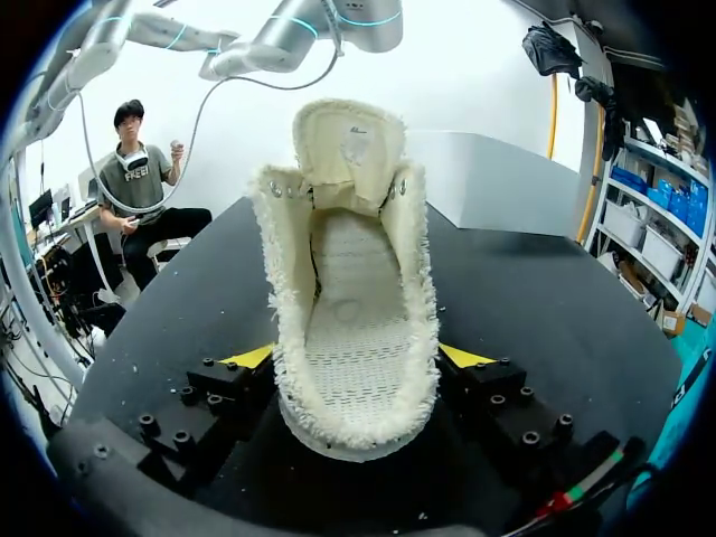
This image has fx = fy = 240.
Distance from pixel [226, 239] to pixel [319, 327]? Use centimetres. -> 20.4 centimetres
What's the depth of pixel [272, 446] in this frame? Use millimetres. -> 82 millimetres
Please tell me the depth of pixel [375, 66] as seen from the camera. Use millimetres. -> 1060 millimetres
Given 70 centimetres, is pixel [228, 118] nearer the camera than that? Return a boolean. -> false
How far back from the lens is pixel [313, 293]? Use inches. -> 6.4 inches
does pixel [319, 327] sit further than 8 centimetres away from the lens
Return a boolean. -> true
